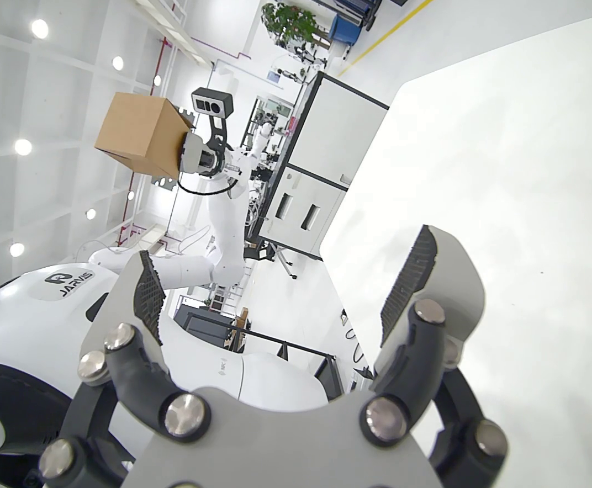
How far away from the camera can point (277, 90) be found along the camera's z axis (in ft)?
19.17

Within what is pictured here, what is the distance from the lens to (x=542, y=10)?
3.614 ft

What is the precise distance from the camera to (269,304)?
417.1 centimetres

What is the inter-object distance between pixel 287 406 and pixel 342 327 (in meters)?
1.52

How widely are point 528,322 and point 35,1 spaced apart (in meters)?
4.83

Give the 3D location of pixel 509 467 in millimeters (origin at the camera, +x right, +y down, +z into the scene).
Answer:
(201, 210, 233)

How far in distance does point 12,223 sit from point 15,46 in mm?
2344

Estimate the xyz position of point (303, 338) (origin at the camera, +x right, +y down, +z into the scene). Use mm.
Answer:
(47, 894, 2529)

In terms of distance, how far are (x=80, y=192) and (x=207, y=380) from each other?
569.0cm

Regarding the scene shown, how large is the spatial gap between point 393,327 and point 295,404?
481mm

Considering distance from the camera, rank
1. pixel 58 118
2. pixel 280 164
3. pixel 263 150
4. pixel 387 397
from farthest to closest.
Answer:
pixel 58 118 > pixel 263 150 > pixel 280 164 > pixel 387 397

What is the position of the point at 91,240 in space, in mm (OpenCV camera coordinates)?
(-4213, -60, 5248)

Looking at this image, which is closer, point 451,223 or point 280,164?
point 451,223

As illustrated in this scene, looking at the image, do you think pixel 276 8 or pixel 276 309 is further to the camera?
pixel 276 8

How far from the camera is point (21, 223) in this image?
3.63 m

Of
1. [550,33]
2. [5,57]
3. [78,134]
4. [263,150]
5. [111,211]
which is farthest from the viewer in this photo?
[111,211]

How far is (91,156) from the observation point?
177.17 inches

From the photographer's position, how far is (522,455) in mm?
227

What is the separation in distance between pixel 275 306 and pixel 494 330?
145.40 inches

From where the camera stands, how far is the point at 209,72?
570.2 cm

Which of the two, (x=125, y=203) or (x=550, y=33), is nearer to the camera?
(x=550, y=33)

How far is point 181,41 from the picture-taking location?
497.1 cm

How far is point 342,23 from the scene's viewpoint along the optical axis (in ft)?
13.34
